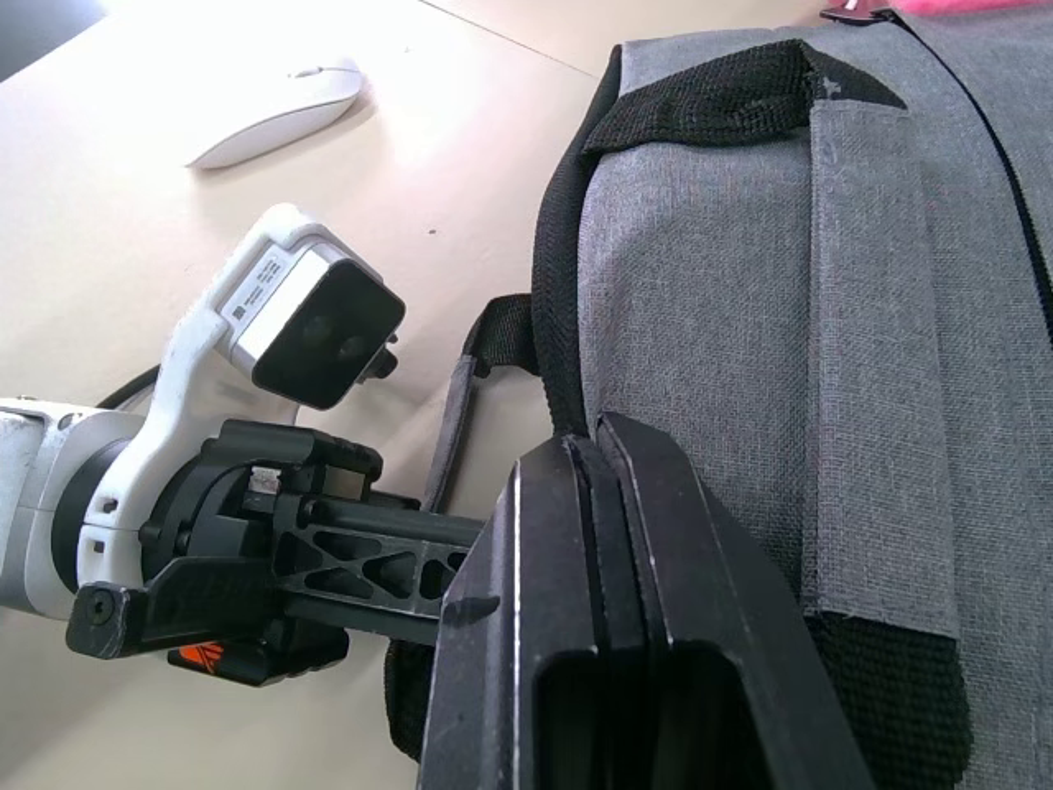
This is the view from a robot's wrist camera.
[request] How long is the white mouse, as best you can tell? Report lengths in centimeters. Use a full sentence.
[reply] At full length, the white mouse measures close to 8.8 centimeters.
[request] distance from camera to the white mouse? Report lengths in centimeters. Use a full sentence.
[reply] In this image, the depth of the white mouse is roughly 35.1 centimeters.
